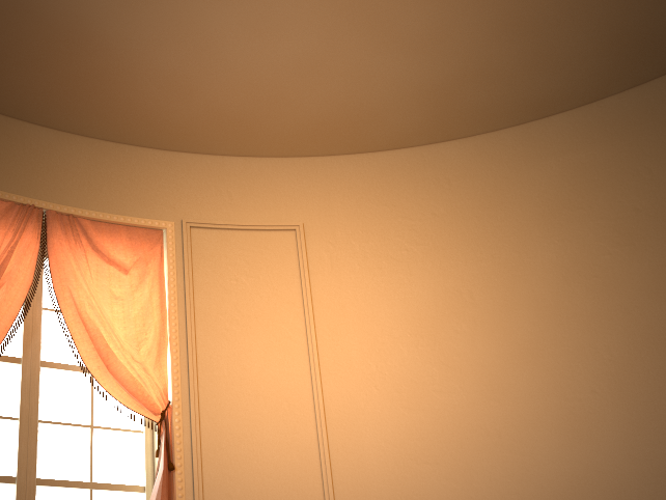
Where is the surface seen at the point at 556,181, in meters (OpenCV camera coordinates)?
(1.27, -0.39, 5.35)

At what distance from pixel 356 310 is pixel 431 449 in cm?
89

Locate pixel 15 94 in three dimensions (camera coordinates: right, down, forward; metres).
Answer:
(-1.68, -0.82, 4.87)

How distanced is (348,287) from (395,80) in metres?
1.17

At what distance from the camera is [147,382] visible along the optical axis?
15.1 feet

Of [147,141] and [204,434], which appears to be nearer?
[204,434]

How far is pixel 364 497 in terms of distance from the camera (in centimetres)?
456

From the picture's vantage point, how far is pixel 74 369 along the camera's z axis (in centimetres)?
468

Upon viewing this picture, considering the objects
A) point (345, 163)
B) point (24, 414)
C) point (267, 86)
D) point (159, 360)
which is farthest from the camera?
point (345, 163)

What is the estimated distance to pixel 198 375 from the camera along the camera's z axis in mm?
4733

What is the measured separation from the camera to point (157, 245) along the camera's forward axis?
508 cm

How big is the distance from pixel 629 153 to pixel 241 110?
218cm

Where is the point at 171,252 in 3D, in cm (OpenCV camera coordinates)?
(-89, 1, 506)

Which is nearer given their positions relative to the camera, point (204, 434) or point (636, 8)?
point (204, 434)

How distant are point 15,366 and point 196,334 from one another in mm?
937

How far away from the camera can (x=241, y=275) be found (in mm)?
5117

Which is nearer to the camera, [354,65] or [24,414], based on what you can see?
[24,414]

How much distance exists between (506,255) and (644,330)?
0.85 meters

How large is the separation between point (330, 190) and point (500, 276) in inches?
44.5

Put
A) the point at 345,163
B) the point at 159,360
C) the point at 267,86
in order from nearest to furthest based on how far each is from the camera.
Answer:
the point at 159,360
the point at 267,86
the point at 345,163

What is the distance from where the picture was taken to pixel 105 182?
5129 mm

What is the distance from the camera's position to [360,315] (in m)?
5.09

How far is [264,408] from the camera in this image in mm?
4732
